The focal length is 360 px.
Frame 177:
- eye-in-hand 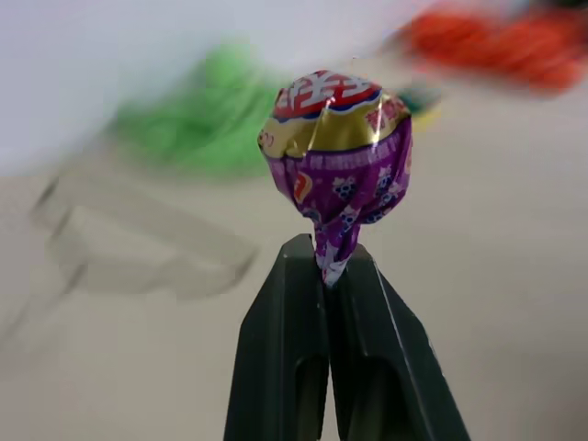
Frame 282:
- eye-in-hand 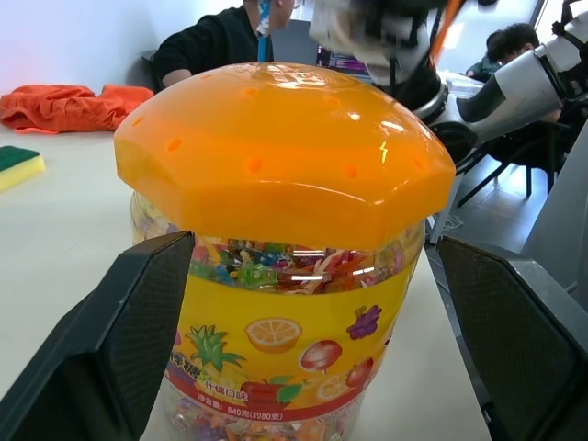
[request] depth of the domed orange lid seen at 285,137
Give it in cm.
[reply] 10.1
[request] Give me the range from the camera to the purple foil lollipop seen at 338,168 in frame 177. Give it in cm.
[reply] 6.6
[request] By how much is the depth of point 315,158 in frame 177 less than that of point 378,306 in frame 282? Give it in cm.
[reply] 6.3
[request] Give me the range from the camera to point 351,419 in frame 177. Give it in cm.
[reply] 6.5
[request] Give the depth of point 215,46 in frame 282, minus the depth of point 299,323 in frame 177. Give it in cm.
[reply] 104.0
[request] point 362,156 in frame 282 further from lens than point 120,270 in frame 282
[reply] Yes.
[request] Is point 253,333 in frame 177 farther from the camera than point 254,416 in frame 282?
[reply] No.
